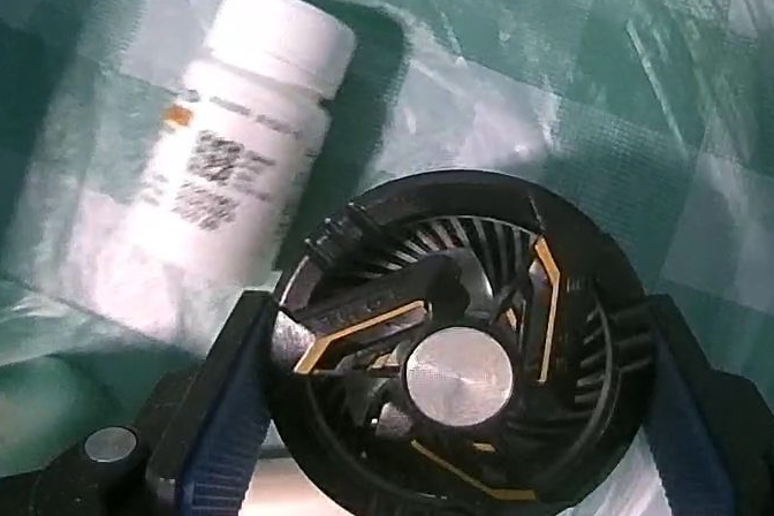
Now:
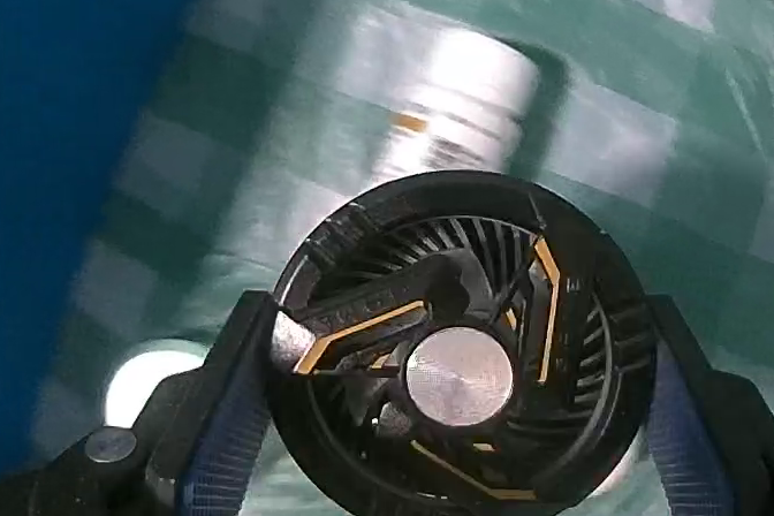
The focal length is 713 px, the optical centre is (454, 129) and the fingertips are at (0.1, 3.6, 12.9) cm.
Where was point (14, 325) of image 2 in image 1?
out of view
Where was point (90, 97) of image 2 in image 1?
out of view
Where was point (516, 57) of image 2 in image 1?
[320, 18]
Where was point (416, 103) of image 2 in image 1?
[187, 86]
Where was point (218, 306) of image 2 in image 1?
[2, 344]
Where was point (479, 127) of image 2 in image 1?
[256, 114]
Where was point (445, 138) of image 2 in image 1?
[211, 132]
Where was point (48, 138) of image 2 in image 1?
out of view
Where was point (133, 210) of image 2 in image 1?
out of view
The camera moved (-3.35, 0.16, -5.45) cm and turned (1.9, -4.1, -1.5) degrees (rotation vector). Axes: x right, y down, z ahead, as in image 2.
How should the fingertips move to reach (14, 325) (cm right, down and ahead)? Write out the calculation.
In image 1: out of view, so can't triangulate
Estimated depth ≈ 19.0 cm
Right of the camera ≈ -14.1 cm
Down from the camera ≈ 6.3 cm
Offset = (right, down, depth) - fingertips = (-14.1, 6.3, 19.0) - (0.1, 3.6, 12.9) = (-14.2, 2.7, 6.1) cm
If I closed now, would that point be between the fingertips? no
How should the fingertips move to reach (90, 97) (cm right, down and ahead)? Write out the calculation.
In image 1: out of view, so can't triangulate
Estimated depth ≈ 19.4 cm
Right of the camera ≈ -10.9 cm
Down from the camera ≈ -1.0 cm
Offset = (right, down, depth) - fingertips = (-10.9, -1.0, 19.4) - (0.1, 3.6, 12.9) = (-11.0, -4.6, 6.5) cm
If I closed now, would that point be between the fingertips? no
